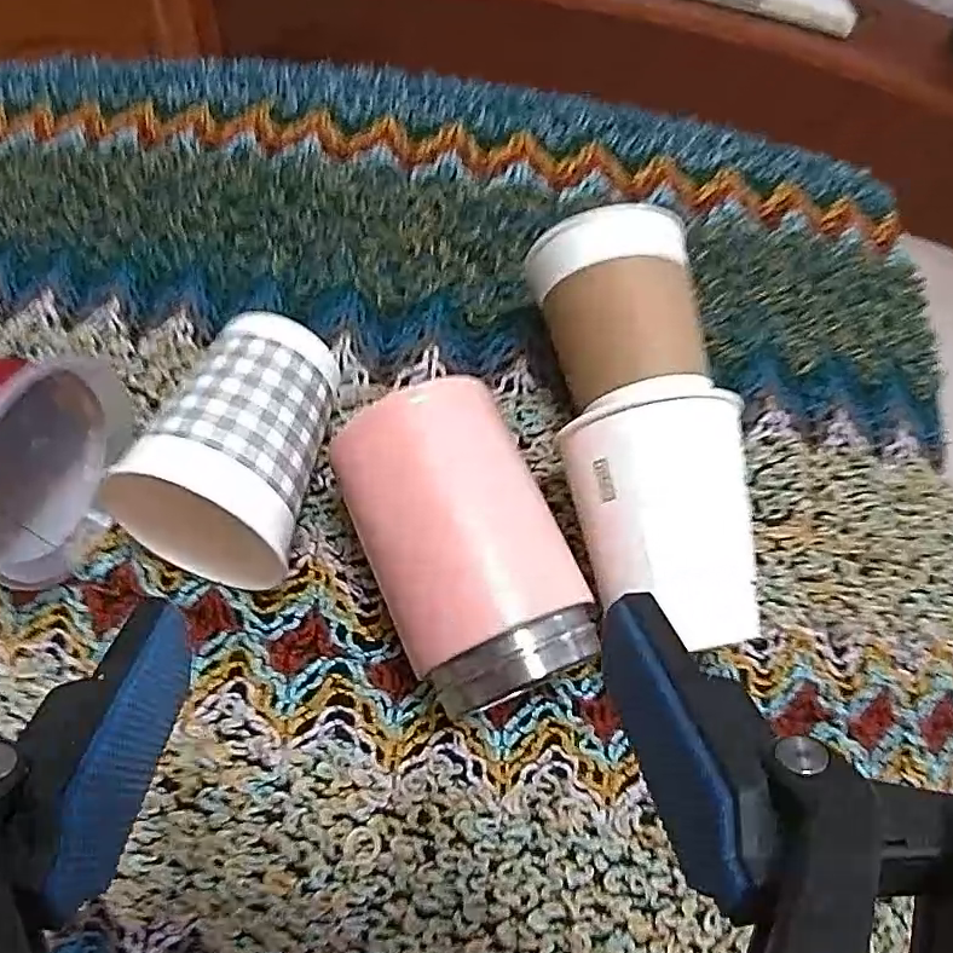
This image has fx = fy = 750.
[request] Which of the pink steel tumbler at (462, 527) or the brown-sleeved cup at (619, 310) would come nearer the other if slid rightward in the camera's view?
[reply] the pink steel tumbler
[request] With y pointing up, when moving the mouse from the pink steel tumbler at (462, 527) to the brown-sleeved cup at (619, 310), is the vertical offset positive or negative?
[reply] positive
[request] Does the right half of the photo contain less or more of the printed red cup at (3, 455) than the left half?
[reply] less
[request] Is this statement true or false: the pink steel tumbler at (462, 527) is not to the left of the printed red cup at (3, 455)?
[reply] true
